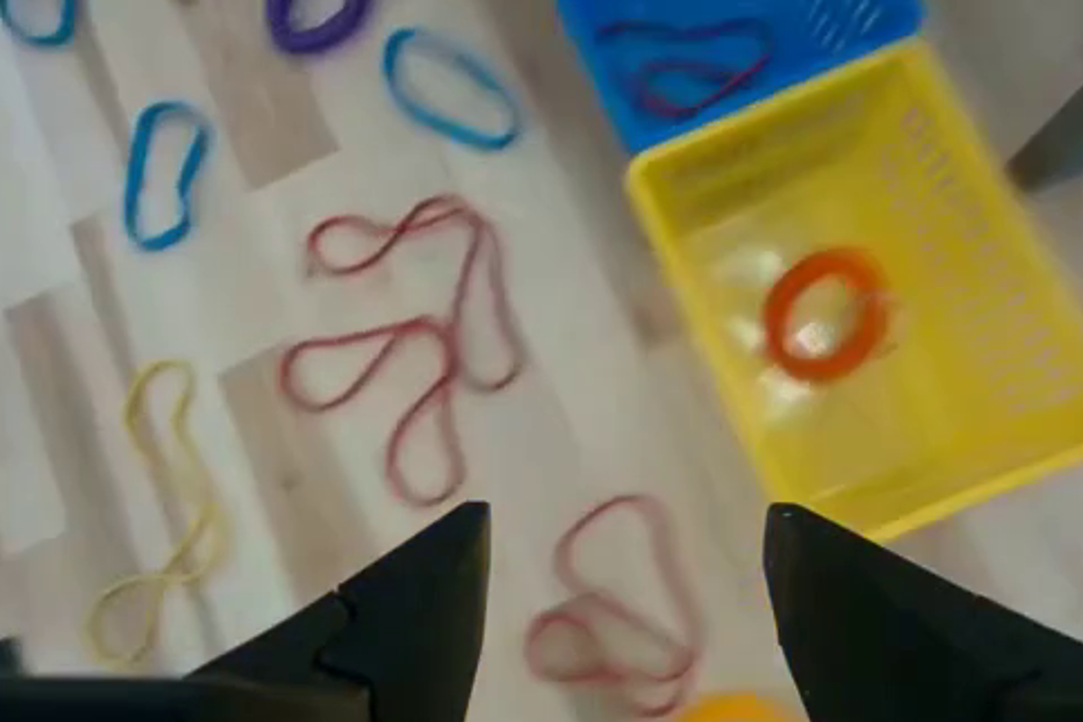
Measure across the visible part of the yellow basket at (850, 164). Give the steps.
Real size: about 15.1 cm
Edge pixels: (787, 93), (972, 501)
Size in the image = sqrt((972 - 787)^2 + (501 - 93)^2) = 448 px
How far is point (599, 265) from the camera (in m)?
0.31
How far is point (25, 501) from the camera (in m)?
0.33
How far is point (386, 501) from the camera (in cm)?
30.7
